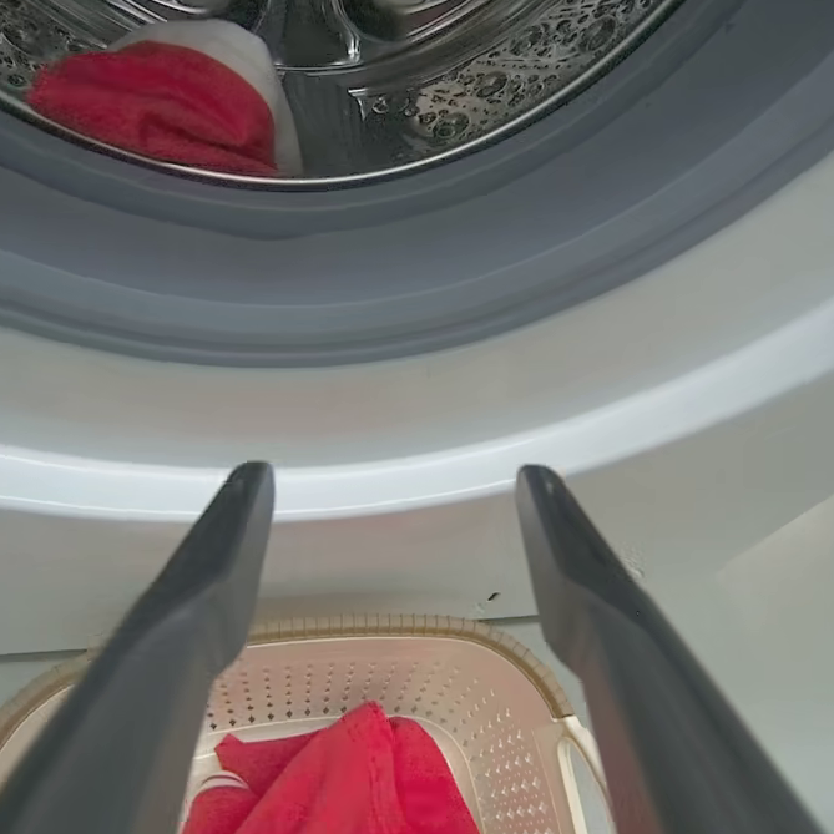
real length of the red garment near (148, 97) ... 71 mm
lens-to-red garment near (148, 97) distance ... 181 mm
